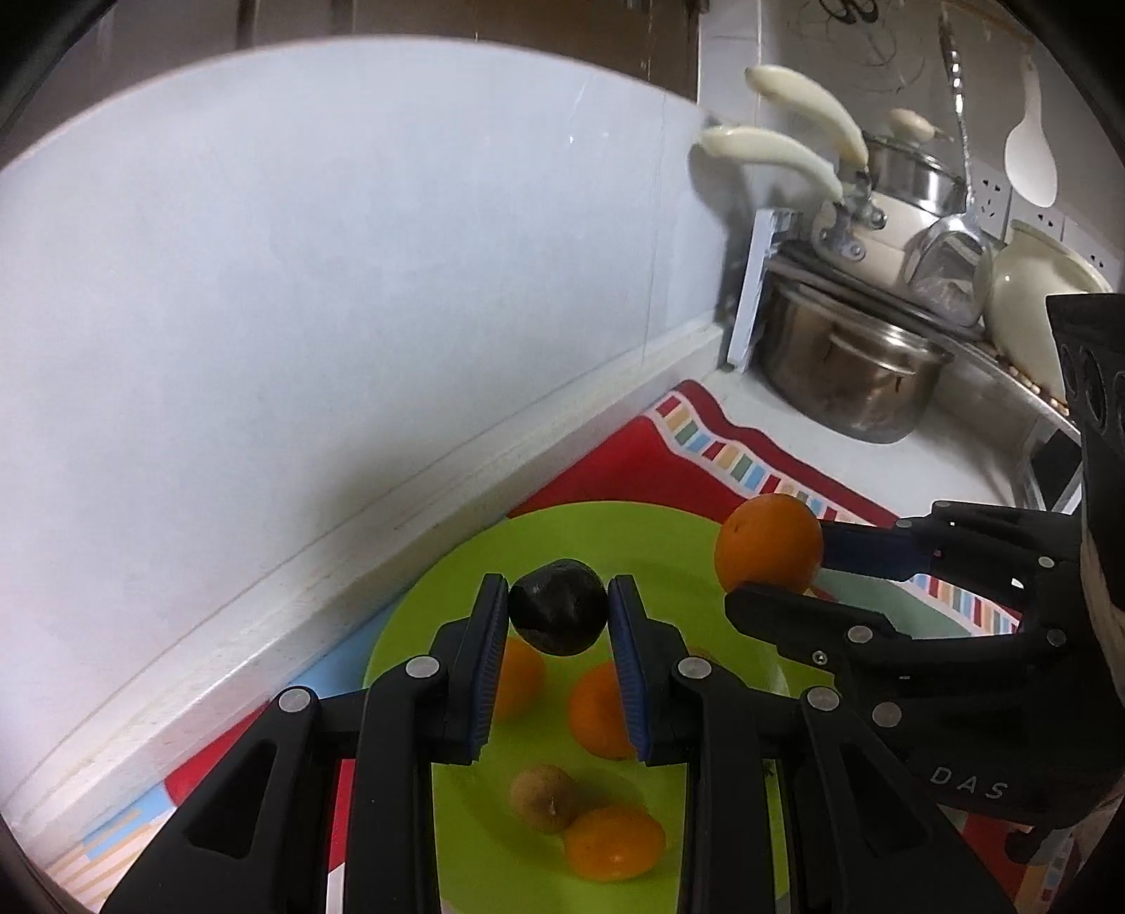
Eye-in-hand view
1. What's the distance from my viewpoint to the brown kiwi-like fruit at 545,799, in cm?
About 11.8 cm
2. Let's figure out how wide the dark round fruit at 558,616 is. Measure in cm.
About 2.7 cm
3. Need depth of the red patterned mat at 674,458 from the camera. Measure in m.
About 0.283 m
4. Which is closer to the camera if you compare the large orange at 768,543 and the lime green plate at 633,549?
The large orange
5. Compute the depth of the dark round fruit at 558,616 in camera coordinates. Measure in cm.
About 10.9 cm
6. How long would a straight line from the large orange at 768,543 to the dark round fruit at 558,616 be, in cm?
About 6.9 cm
